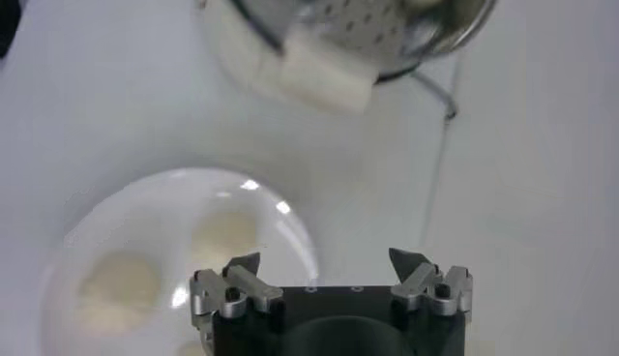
What's the camera depth reading for point 86,279?
354 mm
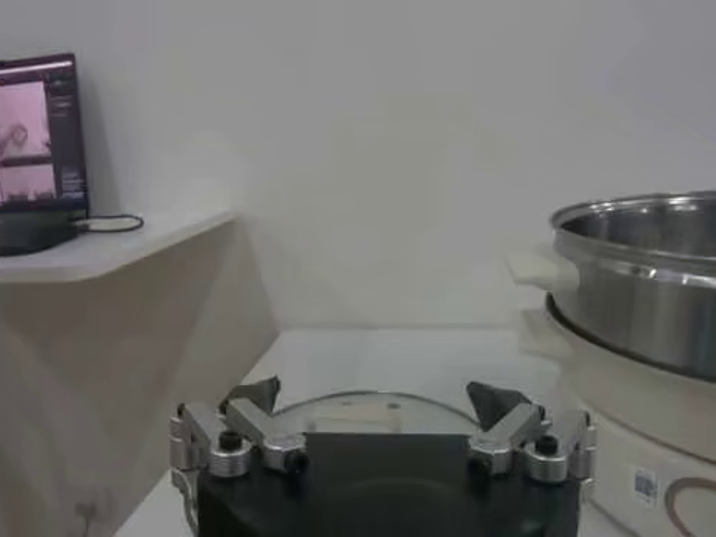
What's the camera depth reading for point 640,212?
492 mm
